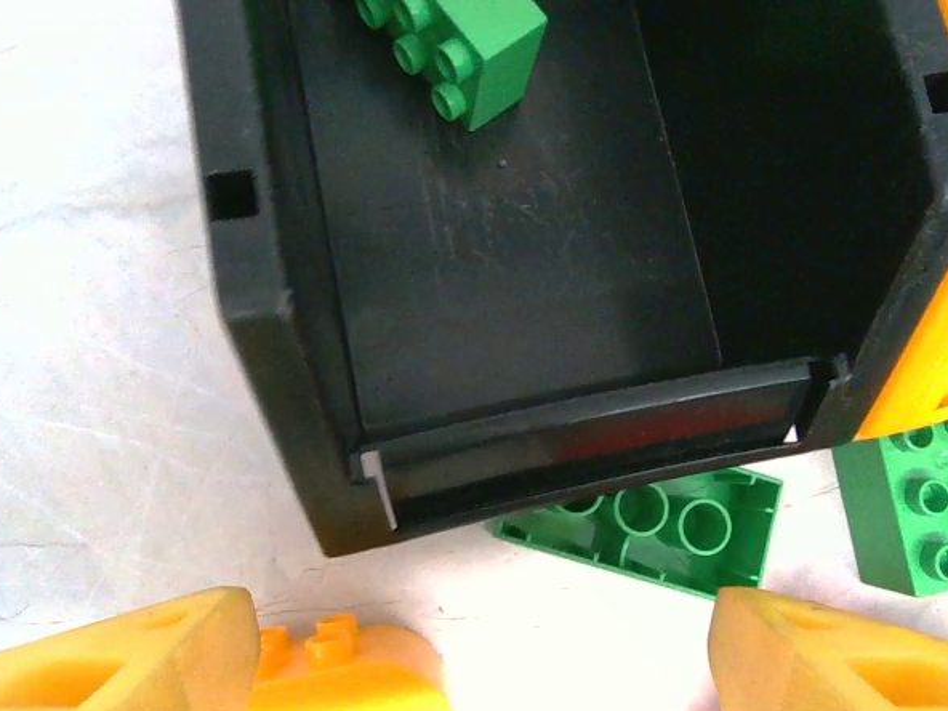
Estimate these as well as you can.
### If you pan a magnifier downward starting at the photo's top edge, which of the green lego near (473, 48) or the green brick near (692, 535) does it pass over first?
The green lego.

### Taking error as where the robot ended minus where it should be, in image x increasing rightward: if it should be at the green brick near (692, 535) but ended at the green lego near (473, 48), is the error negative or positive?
Negative.

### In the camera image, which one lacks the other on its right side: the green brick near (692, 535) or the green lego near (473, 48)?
The green brick.

